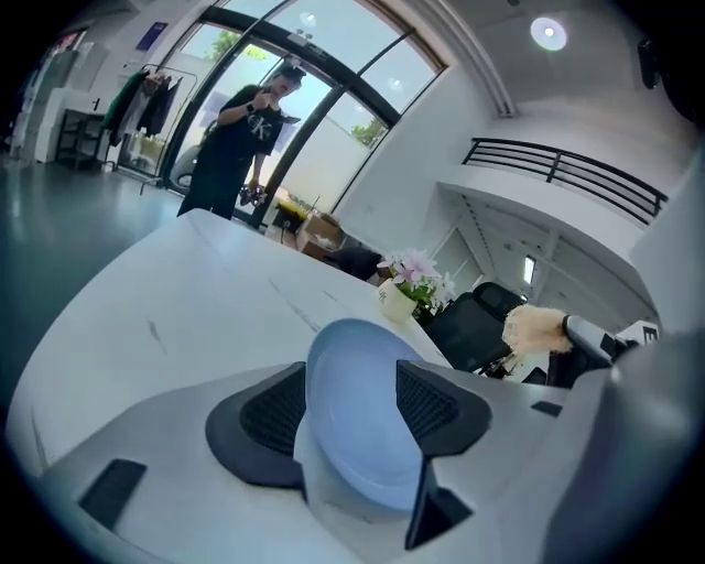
Q1. I'd like to know the distance between the spot at (328, 201) and the spot at (386, 247).
[A] 1.26 m
[B] 2.46 m
A1. A

Q2. From the camera's point of view, which is nearer: the spot at (197, 290) or the spot at (386, 247)?
[A] the spot at (197, 290)
[B] the spot at (386, 247)
A2. A

Q3. The spot at (300, 139) and the spot at (247, 317): which is further from the camera?
[A] the spot at (247, 317)
[B] the spot at (300, 139)
A3. B

Q4. What's the camera depth reading for the spot at (328, 201)?
[A] 4.23 m
[B] 2.42 m
A4. B

Q5. Give the depth of the spot at (463, 201) relative to the camera.
[A] 2.89 m
[B] 5.71 m
A5. A

Q6. Using depth, how far is the spot at (197, 290) from the spot at (463, 201)?
[A] 4.05 m
[B] 2.06 m
A6. A

Q7. What's the range from the camera to the spot at (418, 207)?
[A] 8.21 m
[B] 4.68 m
[C] 2.67 m
A7. C

